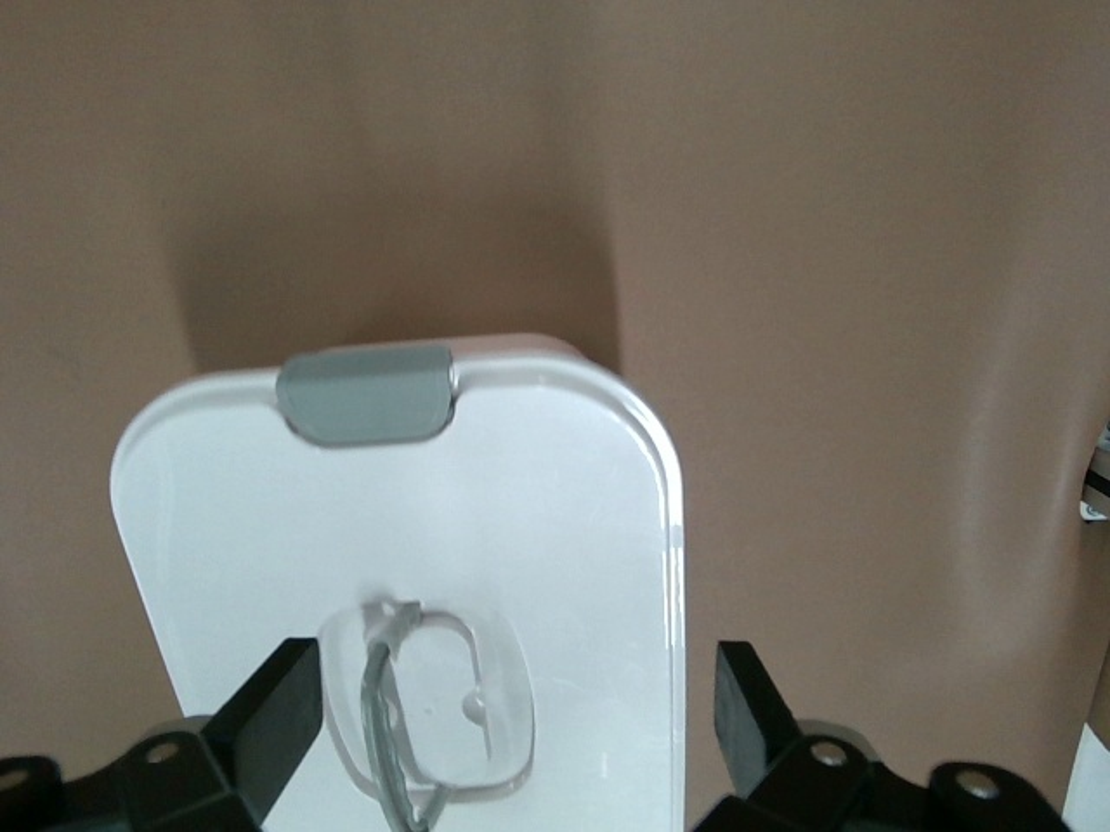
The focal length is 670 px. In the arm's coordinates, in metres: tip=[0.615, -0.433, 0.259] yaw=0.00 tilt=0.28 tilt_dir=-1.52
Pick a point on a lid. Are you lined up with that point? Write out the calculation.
Lid: pixel (522, 519)
Where the gripper would land: (529, 484)
Error right in the image ≈ -0.003 m
Error up in the image ≈ -0.015 m
Image right, in the arm's axes = (cos(yaw), sin(yaw)) = (cos(0.00), sin(0.00)) = (1.000, 0.000)
Image up, in the arm's axes = (-sin(yaw), cos(yaw)) = (0.000, 1.000)
Move = error right × image right + error up × image up = -0.003 × (1.000, 0.000) + (-0.015) × (0.000, 1.000) = (-0.003, -0.015) m
New position = tip + move = (0.615, -0.433) + (-0.003, -0.015) = (0.612, -0.448) m
Length of the move = √((-0.003)² + (-0.015)²) = 0.015 m
Lined up (within 0.02 m)? 0.015 < 0.02, so yes
